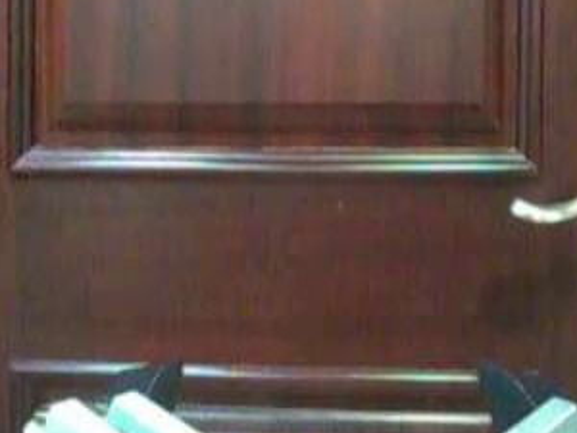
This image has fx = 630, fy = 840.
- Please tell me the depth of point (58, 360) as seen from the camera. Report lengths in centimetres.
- From the lens, point (58, 360) is about 54.2 centimetres away.
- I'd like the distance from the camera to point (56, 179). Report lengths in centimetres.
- From where the picture was taken, point (56, 179) is about 53.3 centimetres away.
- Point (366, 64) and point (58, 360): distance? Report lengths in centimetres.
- The estimated distance from point (58, 360) to point (366, 64) is 32.3 centimetres.
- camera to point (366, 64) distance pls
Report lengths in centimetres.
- The camera sees point (366, 64) at a depth of 50.8 centimetres.
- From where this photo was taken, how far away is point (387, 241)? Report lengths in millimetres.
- The depth of point (387, 241) is 513 millimetres.
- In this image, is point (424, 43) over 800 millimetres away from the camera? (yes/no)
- no
